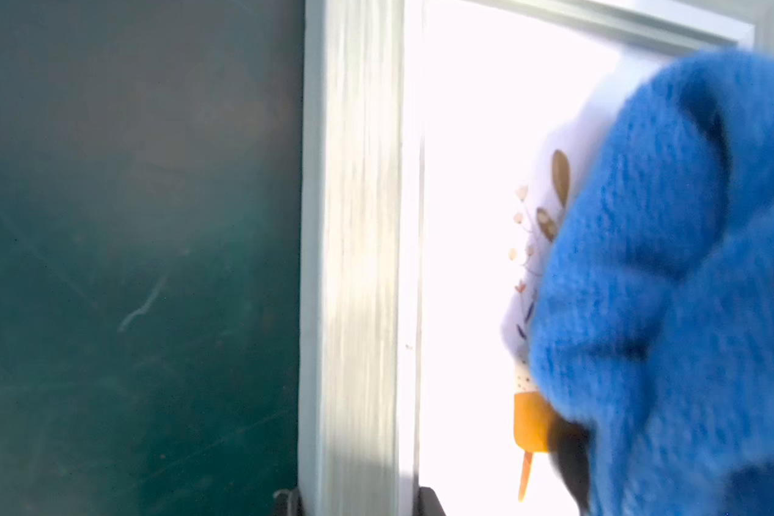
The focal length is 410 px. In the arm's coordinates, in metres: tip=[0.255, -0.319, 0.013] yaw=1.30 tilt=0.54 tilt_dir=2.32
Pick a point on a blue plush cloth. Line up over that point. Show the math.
Blue plush cloth: pixel (742, 321)
Where the gripper would land: (357, 479)
Offset right in the picture ~ 0.057 m
Offset up in the picture ~ 0.039 m
Picture right, in the arm's axes = (cos(yaw), sin(yaw)) = (cos(1.30), sin(1.30)) = (0.267, 0.964)
Picture up, in the arm's axes = (-sin(yaw), cos(yaw)) = (-0.964, 0.267)
Move = offset right * picture right + offset up * picture up = 0.057 * (0.267, 0.964) + 0.039 * (-0.964, 0.267) = (-0.022, 0.065) m
Goal = tip + move = (0.255, -0.319) + (-0.022, 0.065) = (0.233, -0.254) m
Length of the move = sqrt((-0.022)**2 + 0.065**2) = 0.069 m
Lined up before the move (within 0.02 m)? 0.069 >= 0.02, so no
